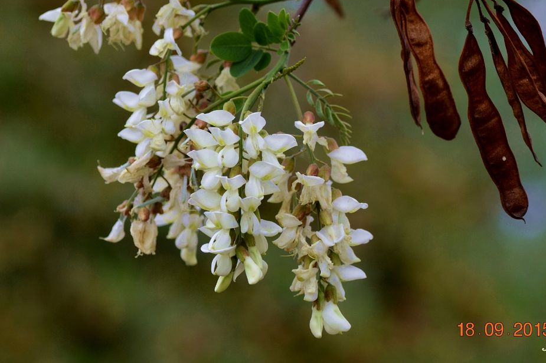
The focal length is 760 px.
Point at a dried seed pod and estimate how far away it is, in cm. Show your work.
Position in the image: (490, 131)
Endpoints: (469, 30), (517, 217)
Size in pixels = √((517 − 469)² + (217 − 30)²) = 193 px
True size ≈ 8.3 cm
Depth = focal length × true size ÷ size in pixels = 760 × 8.3 ÷ 193 = 32.7 cm
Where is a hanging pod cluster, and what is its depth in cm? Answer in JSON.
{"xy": [481, 109], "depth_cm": 32.9}
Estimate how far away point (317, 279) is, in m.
0.35
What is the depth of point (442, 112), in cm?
33.8
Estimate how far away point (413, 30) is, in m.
0.33
